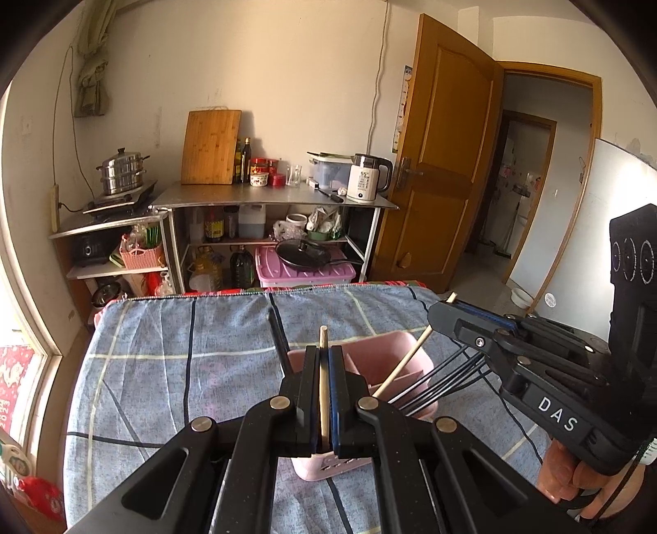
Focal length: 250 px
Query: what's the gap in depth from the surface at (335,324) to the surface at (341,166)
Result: around 768 millimeters
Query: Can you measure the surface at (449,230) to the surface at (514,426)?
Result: around 1535 millimeters
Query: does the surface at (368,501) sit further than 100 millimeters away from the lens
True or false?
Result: true
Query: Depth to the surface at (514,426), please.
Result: around 290 millimeters
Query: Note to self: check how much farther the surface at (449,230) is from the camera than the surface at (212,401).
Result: around 1283 millimeters
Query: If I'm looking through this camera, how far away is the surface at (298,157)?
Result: around 1359 millimeters
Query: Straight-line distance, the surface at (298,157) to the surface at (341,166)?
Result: around 306 millimeters
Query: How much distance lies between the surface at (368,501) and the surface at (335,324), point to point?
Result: around 313 millimeters
